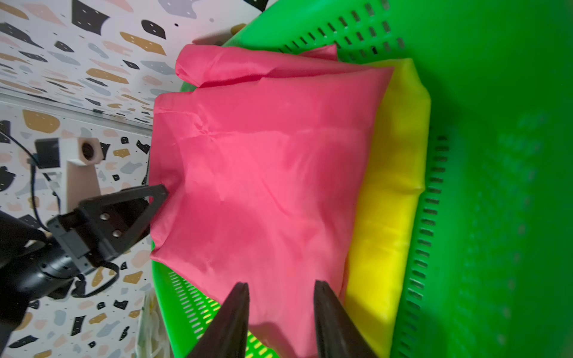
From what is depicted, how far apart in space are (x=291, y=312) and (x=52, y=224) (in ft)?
0.765

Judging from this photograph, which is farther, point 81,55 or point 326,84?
point 81,55

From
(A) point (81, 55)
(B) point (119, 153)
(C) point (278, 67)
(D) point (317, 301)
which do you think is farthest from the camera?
(B) point (119, 153)

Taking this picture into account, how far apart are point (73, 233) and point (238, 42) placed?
223 mm

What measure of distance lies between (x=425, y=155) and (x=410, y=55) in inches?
2.14

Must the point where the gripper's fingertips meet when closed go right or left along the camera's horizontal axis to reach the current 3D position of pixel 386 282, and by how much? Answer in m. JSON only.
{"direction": "right", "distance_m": 0.068}

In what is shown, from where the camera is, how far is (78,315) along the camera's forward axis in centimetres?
61.5

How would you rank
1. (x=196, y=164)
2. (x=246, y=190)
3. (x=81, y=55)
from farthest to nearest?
(x=81, y=55) → (x=196, y=164) → (x=246, y=190)

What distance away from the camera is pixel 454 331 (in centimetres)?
11.5

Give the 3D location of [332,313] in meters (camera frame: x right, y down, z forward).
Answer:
(0.018, 0.046, 0.072)

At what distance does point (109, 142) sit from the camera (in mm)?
621

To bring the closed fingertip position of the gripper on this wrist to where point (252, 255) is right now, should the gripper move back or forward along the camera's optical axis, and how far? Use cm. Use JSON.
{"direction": "forward", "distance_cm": 5.4}

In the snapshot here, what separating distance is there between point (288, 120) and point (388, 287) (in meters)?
0.120

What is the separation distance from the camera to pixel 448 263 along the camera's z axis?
122 millimetres

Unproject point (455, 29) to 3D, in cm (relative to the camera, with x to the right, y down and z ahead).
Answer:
(8.0, -6.4, 9.2)

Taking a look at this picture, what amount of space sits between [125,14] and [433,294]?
1.050 ft

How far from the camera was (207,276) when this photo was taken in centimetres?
17.6

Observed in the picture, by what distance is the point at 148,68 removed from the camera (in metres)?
0.277

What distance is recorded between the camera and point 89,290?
626 mm

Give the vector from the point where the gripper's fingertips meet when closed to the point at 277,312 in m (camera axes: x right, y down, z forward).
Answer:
(-0.004, 0.036, 0.044)

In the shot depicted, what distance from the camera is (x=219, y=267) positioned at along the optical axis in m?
0.165

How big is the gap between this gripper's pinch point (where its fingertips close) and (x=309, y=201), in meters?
0.045

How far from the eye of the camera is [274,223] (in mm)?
135

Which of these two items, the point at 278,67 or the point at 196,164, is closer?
the point at 278,67

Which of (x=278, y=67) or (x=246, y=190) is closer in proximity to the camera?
(x=278, y=67)

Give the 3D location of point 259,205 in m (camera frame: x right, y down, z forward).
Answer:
(-0.017, 0.018, 0.144)

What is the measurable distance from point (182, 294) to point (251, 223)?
0.155m
